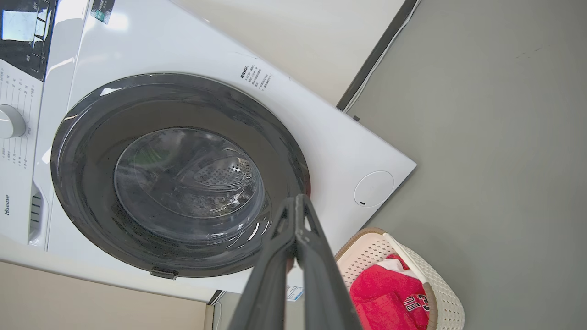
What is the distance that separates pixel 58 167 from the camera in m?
0.387

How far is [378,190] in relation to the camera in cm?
57.4

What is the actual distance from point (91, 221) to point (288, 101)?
0.470 metres

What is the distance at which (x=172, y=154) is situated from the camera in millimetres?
464

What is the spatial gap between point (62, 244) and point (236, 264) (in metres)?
0.400

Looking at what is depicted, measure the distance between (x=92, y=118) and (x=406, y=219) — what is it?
0.666 meters

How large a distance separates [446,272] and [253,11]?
872 millimetres

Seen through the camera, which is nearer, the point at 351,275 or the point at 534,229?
the point at 534,229

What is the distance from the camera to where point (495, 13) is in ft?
1.781

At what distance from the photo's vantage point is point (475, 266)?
1.290 ft

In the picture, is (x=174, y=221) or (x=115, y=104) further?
(x=174, y=221)

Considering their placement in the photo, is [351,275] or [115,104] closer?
[115,104]

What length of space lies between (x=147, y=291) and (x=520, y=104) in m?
1.813

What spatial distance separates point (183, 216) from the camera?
1.796ft

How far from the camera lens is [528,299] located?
317mm

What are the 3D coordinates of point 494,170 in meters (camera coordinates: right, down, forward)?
(0.387, 0.009, 0.425)

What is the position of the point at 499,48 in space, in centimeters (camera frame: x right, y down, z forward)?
(47.9, -27.3, 50.4)

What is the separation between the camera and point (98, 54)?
34.5cm

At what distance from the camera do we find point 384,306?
1.408 feet

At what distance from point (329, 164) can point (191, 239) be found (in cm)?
38.3

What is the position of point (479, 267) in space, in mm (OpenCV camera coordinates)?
(329, 181, 387)
